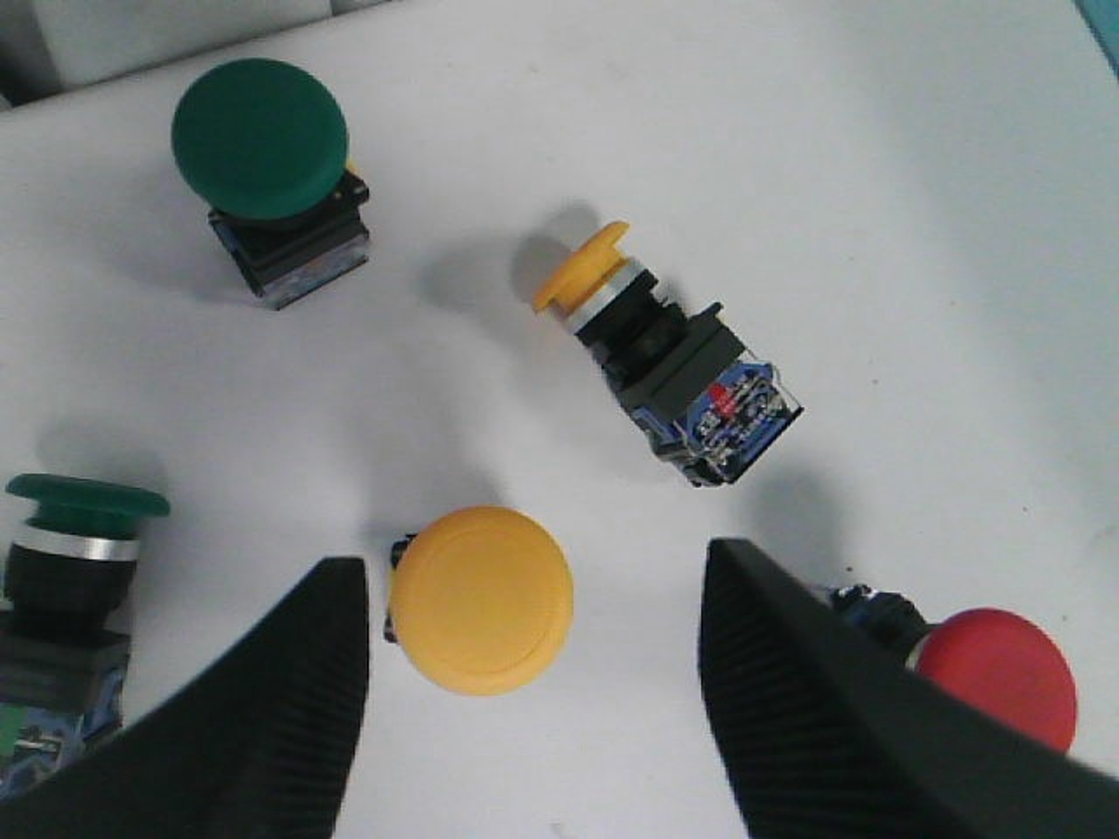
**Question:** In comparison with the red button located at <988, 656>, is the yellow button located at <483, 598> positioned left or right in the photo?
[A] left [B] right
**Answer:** A

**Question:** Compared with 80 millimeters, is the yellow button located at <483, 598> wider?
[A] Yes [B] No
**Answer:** B

